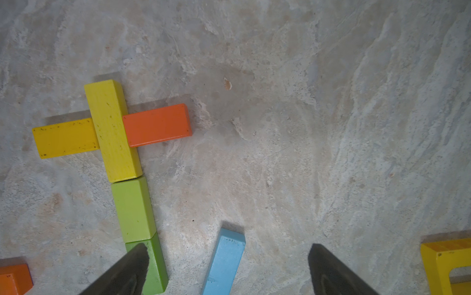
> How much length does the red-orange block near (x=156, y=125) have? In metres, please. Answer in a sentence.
Tip to tip, the red-orange block near (x=156, y=125) measures about 0.064 m.
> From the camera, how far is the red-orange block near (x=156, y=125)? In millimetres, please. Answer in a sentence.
Looking through the camera, the red-orange block near (x=156, y=125) is about 161 mm away.
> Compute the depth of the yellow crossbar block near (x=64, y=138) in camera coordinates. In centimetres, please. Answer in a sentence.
The yellow crossbar block near (x=64, y=138) has a depth from the camera of 16.3 cm.
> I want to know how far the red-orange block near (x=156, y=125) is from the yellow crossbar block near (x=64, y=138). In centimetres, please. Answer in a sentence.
The Euclidean distance from the red-orange block near (x=156, y=125) to the yellow crossbar block near (x=64, y=138) measures 9.2 cm.
